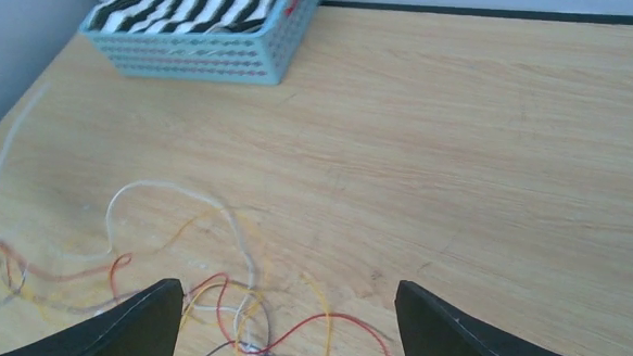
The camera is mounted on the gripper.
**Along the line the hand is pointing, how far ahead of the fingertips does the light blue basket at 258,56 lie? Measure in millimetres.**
Close to 398 mm.

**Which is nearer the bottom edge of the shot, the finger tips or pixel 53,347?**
Pixel 53,347 is closer to the bottom edge than the finger tips.

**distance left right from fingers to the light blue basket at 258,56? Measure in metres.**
About 0.044 m to the left, I think.

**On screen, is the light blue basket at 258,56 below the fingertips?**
No.

